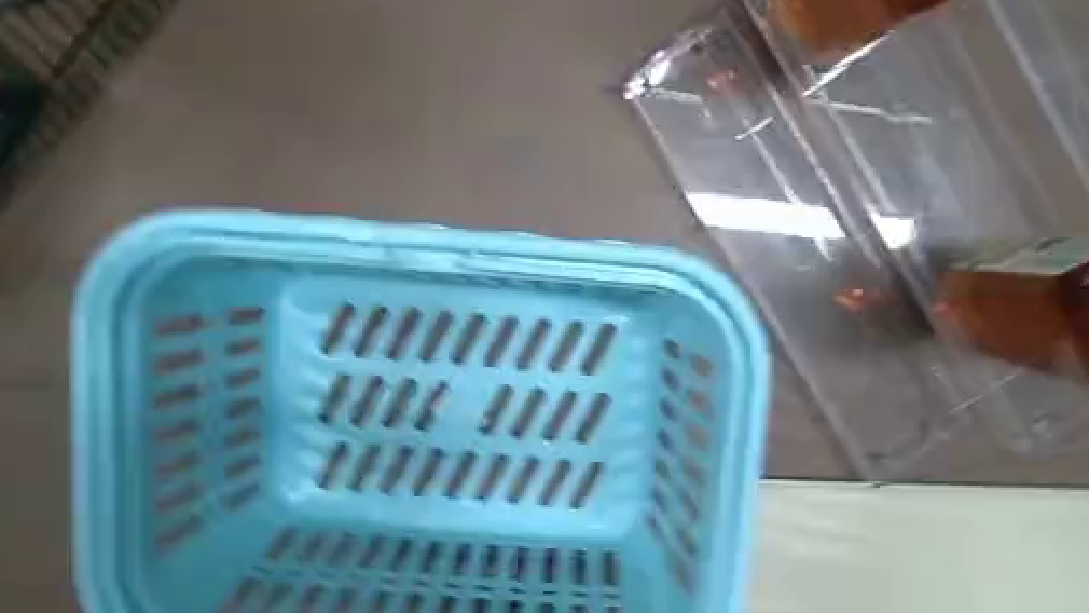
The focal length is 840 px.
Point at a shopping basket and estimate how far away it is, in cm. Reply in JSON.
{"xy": [421, 460], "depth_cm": 57.5}
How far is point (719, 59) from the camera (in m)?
0.535
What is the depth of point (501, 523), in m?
0.580
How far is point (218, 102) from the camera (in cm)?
54.1
